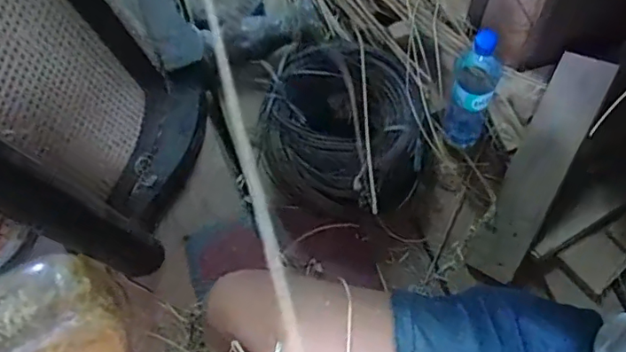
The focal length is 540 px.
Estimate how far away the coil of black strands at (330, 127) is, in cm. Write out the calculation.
Edge pixels: (338, 40), (338, 211)
Actual size ≈ 28.0 cm
Size in the image = 211 - 40 = 171 px
Distance = focal length · actual size / size in the image = 540 · 28.0 / 171 = 88.4 cm
